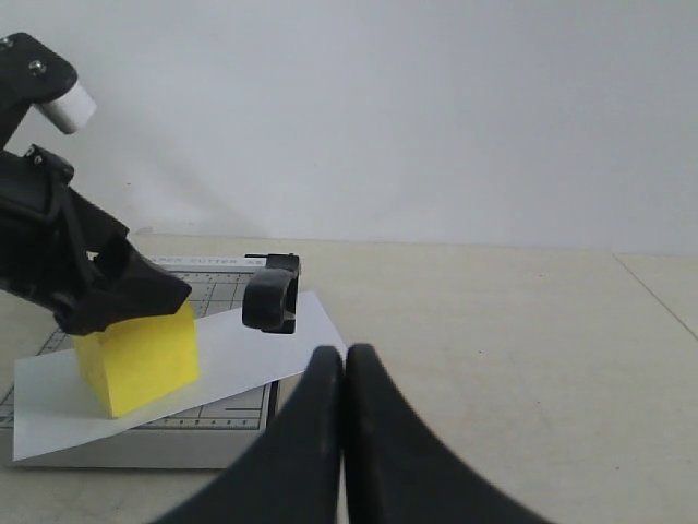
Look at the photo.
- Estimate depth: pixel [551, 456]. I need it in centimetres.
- Looks like 38.2cm.
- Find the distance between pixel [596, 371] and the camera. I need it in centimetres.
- 46.9cm or so.
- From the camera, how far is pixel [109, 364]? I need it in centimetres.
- The depth is 32.9cm.
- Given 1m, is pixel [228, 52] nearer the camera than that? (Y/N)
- Y.
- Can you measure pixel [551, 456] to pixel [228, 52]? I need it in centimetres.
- Around 47.5cm.
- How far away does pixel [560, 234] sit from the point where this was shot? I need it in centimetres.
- Approximately 67.0cm.
